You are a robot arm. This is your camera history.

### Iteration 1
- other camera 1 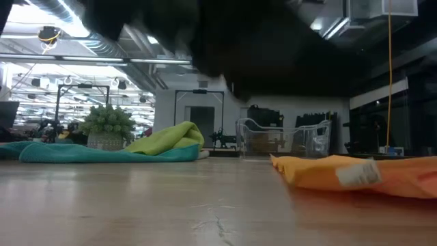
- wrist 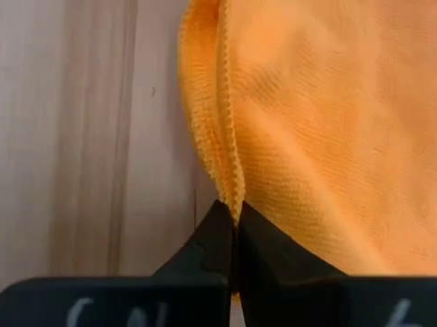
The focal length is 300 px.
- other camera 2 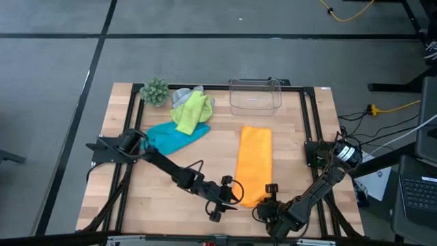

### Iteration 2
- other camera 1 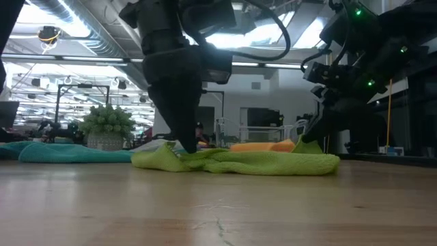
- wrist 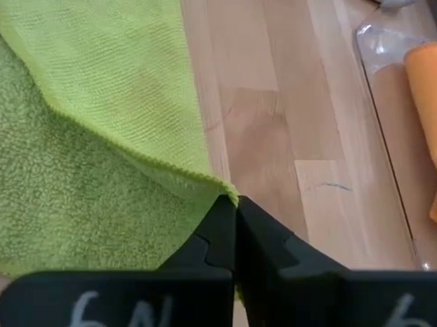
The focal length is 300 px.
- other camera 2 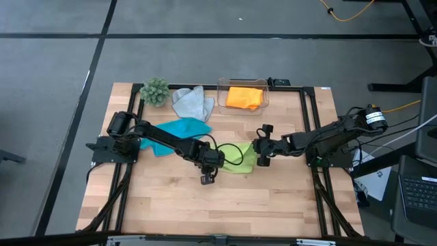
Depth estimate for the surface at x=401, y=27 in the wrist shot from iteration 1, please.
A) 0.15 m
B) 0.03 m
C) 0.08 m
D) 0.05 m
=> A
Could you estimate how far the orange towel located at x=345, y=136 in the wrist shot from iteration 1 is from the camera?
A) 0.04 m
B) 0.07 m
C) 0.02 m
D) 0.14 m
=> D
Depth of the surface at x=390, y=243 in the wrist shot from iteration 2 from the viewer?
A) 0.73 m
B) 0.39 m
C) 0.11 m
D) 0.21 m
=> D
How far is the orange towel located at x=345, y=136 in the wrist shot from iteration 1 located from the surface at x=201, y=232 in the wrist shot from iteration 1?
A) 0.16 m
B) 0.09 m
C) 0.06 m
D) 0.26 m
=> B
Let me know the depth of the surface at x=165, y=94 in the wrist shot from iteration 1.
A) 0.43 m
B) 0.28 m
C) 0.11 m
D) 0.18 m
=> C
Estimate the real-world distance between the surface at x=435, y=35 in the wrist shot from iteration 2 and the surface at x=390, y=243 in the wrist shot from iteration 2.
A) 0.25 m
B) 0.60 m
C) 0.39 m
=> A
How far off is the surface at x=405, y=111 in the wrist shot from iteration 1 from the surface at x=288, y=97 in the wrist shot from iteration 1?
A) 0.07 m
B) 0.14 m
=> A
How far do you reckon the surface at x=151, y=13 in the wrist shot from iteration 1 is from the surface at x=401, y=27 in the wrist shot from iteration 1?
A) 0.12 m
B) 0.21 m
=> A
